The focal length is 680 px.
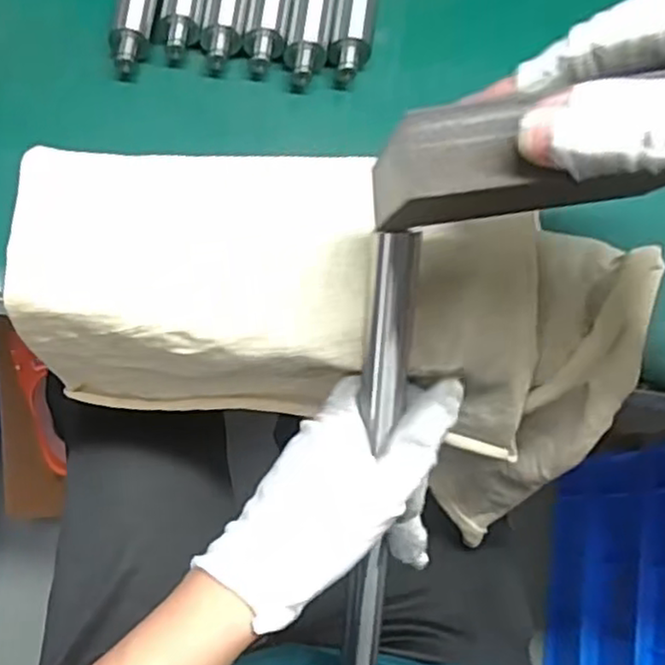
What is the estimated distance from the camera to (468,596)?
0.462 metres

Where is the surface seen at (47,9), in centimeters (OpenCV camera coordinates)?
(-14.2, -15.1, 34.1)

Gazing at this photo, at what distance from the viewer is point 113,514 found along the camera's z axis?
0.417 meters

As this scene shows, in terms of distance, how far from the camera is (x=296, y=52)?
0.349m

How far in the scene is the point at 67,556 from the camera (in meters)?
0.411

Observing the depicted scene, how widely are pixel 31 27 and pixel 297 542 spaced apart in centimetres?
27.5

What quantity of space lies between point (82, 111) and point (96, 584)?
272 mm

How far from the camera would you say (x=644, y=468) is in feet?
2.979

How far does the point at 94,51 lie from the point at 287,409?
0.660 feet

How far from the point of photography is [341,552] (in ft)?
0.944

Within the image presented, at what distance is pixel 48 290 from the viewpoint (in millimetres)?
292

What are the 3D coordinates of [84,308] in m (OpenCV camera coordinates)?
(-0.113, -0.009, 0.296)

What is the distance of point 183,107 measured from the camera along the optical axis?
0.344 metres

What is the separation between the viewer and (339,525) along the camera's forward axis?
0.290 m

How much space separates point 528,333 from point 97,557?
282mm

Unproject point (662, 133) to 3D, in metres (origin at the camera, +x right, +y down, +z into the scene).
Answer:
(0.080, -0.046, 0.214)

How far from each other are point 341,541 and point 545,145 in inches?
6.47

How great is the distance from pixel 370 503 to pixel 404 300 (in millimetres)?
86
